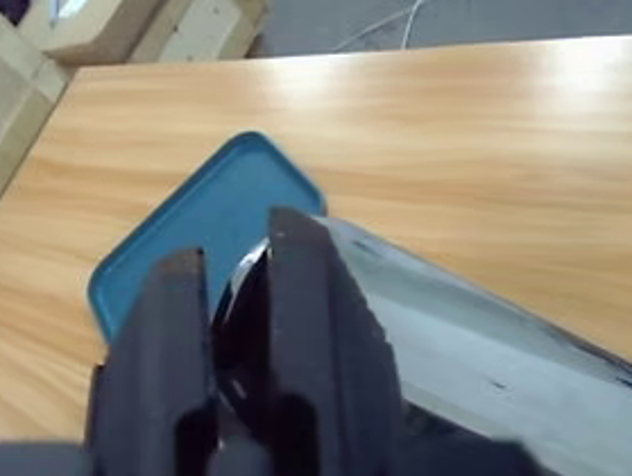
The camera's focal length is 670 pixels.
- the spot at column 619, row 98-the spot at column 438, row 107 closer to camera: spot at column 619, row 98
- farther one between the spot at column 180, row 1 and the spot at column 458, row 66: spot at column 180, row 1
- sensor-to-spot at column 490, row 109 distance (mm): 540
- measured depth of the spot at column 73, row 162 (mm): 799
